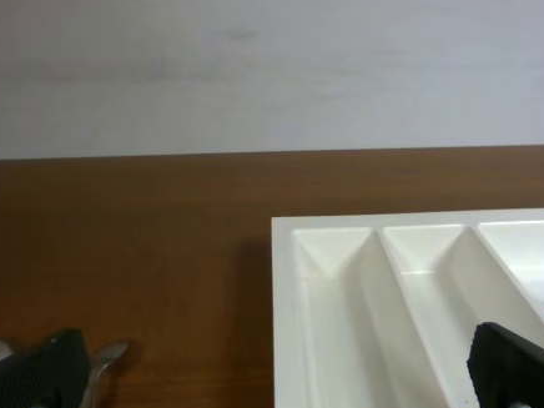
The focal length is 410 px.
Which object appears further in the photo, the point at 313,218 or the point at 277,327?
the point at 313,218

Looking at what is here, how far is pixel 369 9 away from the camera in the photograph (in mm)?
517

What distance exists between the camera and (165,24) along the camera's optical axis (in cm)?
52.3

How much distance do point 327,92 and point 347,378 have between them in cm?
40.0

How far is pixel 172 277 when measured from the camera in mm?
374

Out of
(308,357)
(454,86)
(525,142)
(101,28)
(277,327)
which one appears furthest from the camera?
(525,142)

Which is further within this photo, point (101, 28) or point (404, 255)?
point (101, 28)

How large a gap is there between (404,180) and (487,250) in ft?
0.713

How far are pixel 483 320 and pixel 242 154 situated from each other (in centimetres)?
40.0

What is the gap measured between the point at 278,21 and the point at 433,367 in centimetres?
45.0

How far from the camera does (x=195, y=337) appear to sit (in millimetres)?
313

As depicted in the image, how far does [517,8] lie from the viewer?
1.696ft

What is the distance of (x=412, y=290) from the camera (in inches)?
13.77

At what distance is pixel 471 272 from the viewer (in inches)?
13.01

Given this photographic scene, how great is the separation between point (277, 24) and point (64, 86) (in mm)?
302

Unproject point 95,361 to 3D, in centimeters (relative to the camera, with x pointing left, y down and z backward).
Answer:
(12.5, 11.2, -29.0)

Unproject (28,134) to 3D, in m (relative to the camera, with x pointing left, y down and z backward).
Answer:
(0.351, -0.101, -0.589)

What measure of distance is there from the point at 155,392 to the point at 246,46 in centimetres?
42.9

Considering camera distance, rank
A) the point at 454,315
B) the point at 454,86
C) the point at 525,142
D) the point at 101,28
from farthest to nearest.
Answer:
1. the point at 525,142
2. the point at 454,86
3. the point at 101,28
4. the point at 454,315

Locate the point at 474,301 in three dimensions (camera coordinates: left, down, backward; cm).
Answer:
(-16.3, 7.8, -32.0)

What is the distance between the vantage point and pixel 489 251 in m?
0.313

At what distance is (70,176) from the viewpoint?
0.560 metres
